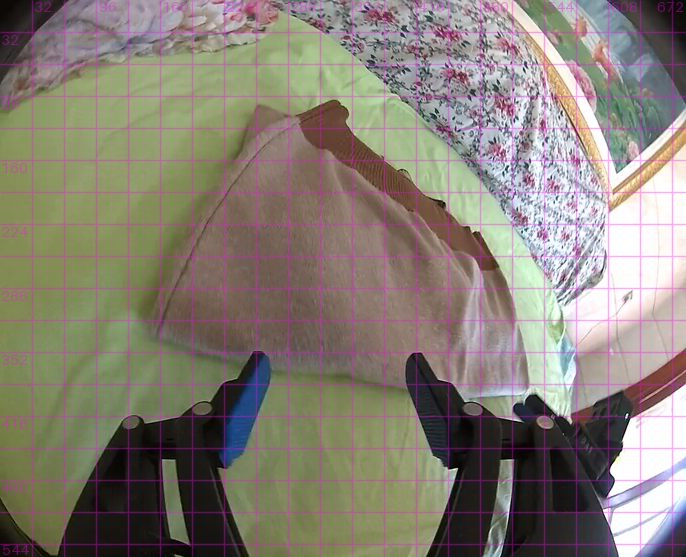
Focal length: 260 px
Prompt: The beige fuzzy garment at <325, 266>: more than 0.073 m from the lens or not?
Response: yes

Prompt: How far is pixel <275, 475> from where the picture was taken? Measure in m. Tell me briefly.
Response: The camera is separated from pixel <275, 475> by 0.106 m.

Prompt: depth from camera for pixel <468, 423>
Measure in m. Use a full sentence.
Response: Relative to the camera, pixel <468, 423> sits at a depth of 0.067 m.

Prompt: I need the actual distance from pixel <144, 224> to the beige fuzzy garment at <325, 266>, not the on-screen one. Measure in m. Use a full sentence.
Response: From pixel <144, 224> to the beige fuzzy garment at <325, 266> it is 0.122 m.

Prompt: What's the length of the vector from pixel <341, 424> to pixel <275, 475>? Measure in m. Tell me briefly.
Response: distance from pixel <341, 424> to pixel <275, 475> is roughly 0.051 m

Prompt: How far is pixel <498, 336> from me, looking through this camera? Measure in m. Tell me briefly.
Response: The distance from the camera to pixel <498, 336> is 0.338 m.

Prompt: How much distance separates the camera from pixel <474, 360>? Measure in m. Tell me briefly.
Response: The depth at pixel <474, 360> is 0.279 m.

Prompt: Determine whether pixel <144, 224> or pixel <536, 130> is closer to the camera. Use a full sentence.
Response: Between pixel <144, 224> and pixel <536, 130>, the one more in the foreground is pixel <144, 224>.

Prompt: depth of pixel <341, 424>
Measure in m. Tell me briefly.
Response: Along the camera's viewing axis, pixel <341, 424> is 0.142 m out.

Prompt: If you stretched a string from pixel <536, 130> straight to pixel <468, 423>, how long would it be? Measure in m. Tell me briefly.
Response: The distance from pixel <536, 130> to pixel <468, 423> is 0.580 m.

